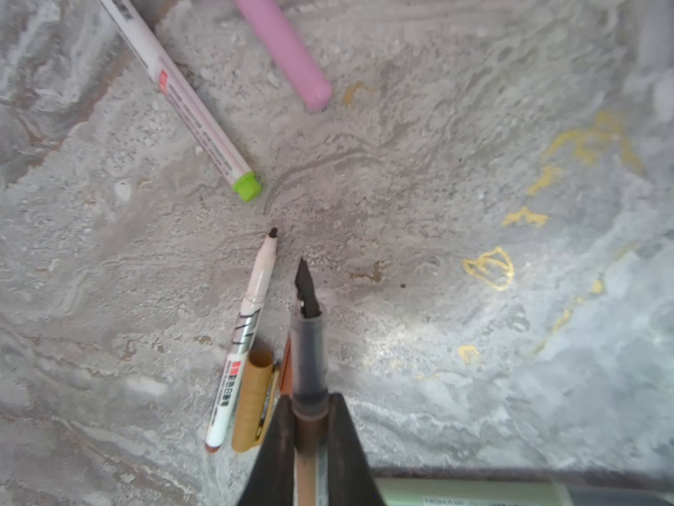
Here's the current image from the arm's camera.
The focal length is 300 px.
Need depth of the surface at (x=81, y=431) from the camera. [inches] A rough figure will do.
8 in
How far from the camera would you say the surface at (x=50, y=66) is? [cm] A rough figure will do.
13 cm
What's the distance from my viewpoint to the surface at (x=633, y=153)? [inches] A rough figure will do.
4 in
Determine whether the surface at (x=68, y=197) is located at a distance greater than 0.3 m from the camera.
no
